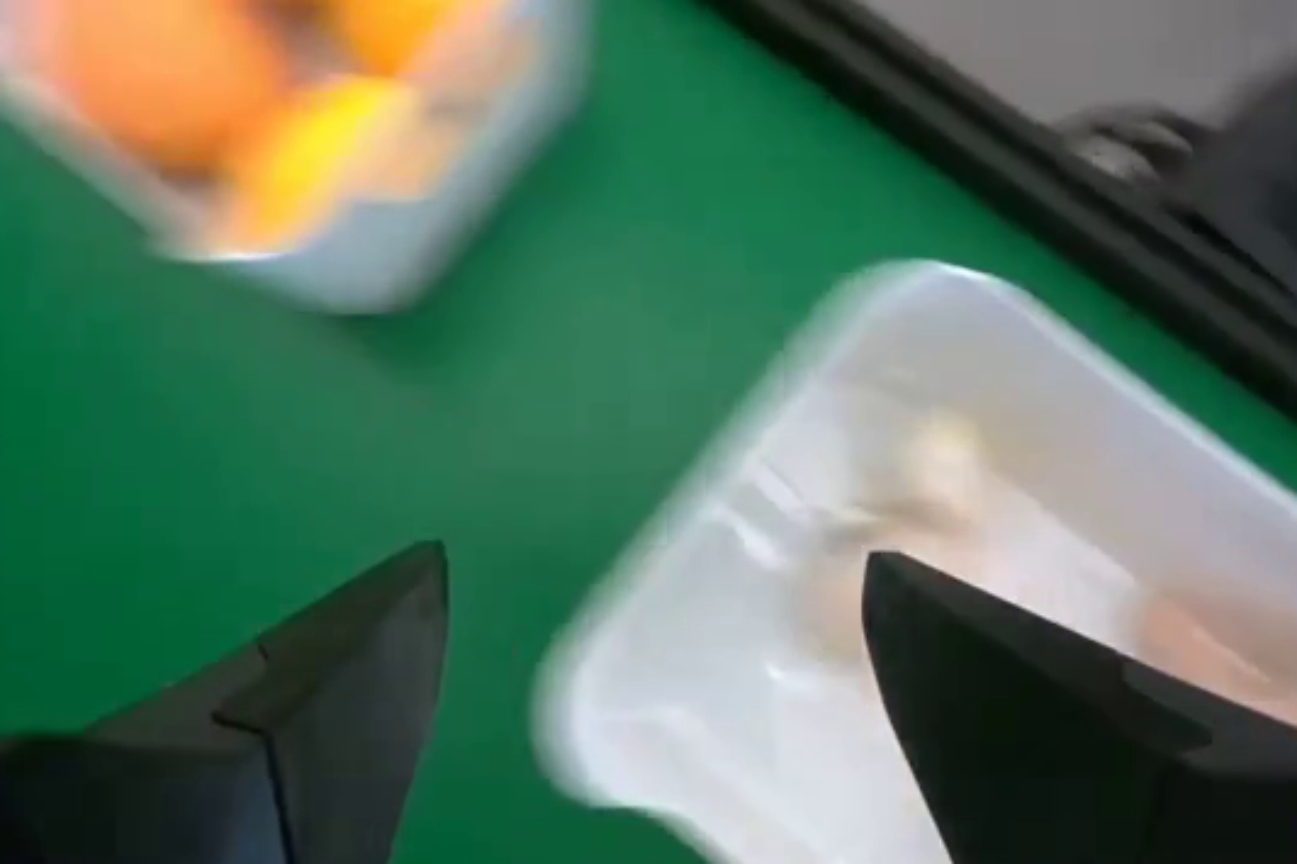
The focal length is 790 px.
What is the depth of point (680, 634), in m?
0.236
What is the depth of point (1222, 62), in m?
0.246
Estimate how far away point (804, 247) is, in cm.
25.1
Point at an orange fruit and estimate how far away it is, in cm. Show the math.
Location: (164, 69)
Edges: (57, 87), (285, 87)
Size in the image = 285 - 57 = 228 px
Real size ~ 6.5 cm
Distance from the camera = focal length * real size / size in the image = 790 * 6.5 / 228 = 22.5 cm
